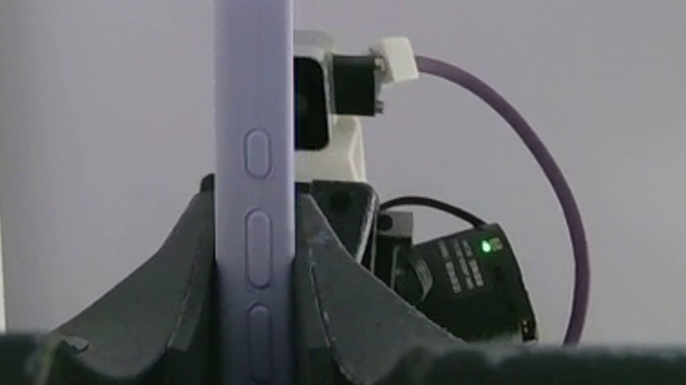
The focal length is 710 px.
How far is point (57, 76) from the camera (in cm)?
80.6
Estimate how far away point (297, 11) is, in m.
0.814
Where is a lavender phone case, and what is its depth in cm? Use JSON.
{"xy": [256, 78], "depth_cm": 9.7}
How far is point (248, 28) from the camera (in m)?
0.096
